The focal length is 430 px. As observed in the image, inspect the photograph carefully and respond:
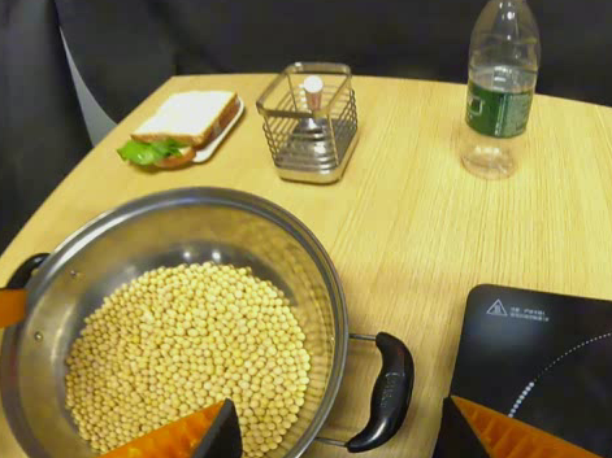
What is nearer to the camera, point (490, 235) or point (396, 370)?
point (396, 370)

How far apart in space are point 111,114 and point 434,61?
68.9 cm

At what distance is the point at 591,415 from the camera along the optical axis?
0.605 ft

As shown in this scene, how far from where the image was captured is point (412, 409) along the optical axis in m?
0.255

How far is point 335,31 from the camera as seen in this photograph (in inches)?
21.66

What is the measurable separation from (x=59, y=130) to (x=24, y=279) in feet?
2.036

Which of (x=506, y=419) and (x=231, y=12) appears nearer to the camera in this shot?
(x=506, y=419)

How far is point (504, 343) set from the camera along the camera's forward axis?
235mm

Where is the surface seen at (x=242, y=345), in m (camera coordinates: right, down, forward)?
(-0.048, 0.098, 0.295)

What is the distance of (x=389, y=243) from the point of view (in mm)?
366

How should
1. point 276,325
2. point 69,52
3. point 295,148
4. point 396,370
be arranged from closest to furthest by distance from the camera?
point 396,370
point 276,325
point 295,148
point 69,52

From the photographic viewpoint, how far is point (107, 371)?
0.291 m

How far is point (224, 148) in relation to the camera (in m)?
0.515

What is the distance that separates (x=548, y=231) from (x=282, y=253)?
0.809 feet

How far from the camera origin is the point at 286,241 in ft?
0.979

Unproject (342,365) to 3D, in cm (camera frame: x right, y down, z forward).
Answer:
(1.9, 8.4, 21.4)

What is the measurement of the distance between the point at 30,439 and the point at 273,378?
0.191 meters

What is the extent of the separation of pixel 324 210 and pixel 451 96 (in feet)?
0.959

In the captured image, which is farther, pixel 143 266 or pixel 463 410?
pixel 143 266

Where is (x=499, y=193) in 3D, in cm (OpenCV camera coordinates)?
(19.4, -4.0, 38.5)

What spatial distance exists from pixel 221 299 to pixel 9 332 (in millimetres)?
188

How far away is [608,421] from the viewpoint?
178 millimetres

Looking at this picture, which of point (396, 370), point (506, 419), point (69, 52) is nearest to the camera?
point (506, 419)
